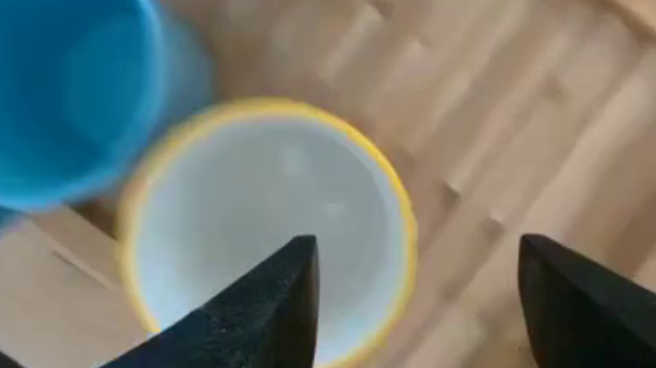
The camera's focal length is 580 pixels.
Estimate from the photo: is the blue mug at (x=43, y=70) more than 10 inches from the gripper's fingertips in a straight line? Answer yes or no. no
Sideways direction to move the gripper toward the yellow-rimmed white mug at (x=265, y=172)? left
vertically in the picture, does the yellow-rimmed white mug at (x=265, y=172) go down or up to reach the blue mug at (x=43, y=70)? up
